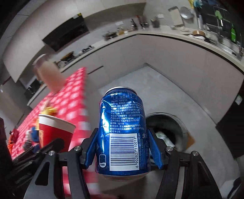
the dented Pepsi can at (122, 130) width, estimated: 5.5 centimetres
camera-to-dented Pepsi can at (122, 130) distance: 9.2 centimetres
